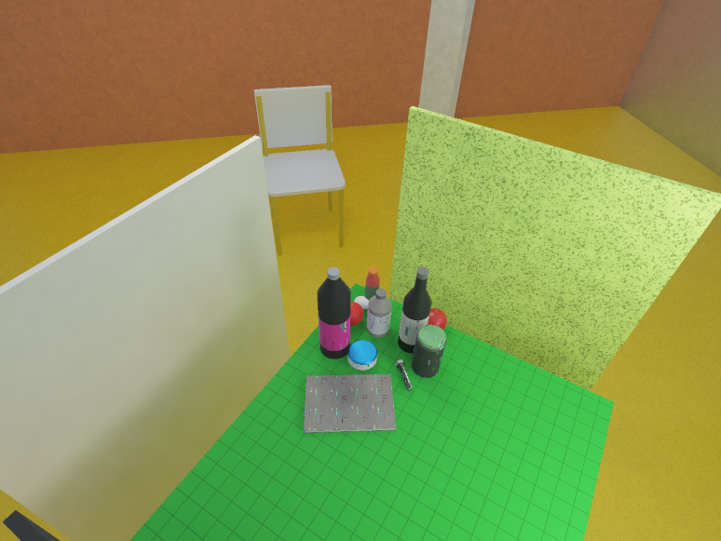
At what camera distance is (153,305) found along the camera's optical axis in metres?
1.253

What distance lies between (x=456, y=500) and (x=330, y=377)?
436mm

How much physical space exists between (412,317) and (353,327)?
0.792ft

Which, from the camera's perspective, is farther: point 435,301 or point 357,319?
point 435,301

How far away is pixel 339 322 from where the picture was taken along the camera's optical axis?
46.87 inches

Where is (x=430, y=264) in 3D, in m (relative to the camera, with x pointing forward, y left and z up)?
(1.721, -0.269, 0.020)

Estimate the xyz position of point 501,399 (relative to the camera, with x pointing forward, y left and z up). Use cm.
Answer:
(122.2, -38.3, -35.2)

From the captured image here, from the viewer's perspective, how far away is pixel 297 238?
2.869m

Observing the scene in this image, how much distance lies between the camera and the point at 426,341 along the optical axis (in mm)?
1170

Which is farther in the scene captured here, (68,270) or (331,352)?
(331,352)

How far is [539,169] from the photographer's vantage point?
4.168 feet

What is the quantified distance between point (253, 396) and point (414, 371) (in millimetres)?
989

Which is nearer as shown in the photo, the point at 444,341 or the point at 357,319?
the point at 444,341

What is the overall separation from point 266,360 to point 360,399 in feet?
2.857

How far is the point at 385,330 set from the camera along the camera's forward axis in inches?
52.91

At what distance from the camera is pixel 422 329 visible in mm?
1198

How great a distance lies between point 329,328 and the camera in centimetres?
120.5
